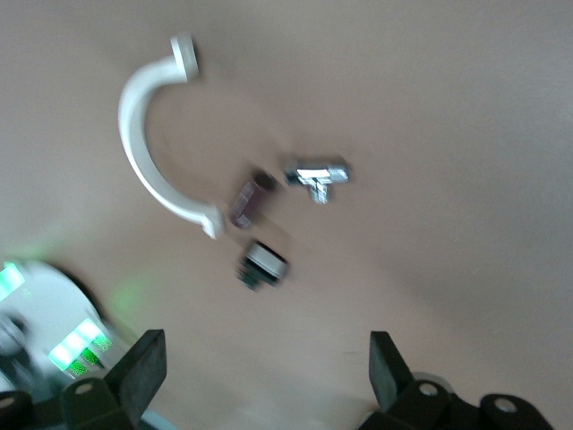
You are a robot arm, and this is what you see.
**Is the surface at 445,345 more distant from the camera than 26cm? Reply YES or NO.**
YES

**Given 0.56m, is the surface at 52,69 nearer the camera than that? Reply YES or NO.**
YES

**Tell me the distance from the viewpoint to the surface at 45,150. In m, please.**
0.432m

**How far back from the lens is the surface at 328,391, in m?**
0.516m

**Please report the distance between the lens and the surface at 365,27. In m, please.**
0.267m

